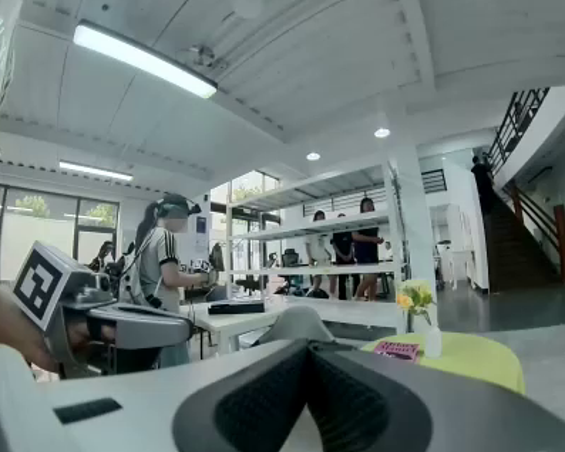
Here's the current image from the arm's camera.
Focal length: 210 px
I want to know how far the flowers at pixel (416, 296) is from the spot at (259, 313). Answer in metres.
1.10
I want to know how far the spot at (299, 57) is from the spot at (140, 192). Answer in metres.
4.91
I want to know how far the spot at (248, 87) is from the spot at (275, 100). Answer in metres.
0.36
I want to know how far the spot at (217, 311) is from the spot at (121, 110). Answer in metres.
2.61
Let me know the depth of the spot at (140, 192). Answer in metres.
4.88
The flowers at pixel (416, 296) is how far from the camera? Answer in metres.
0.65
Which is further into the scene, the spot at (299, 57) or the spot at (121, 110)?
spot at (121, 110)
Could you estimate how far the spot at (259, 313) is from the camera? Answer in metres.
1.47
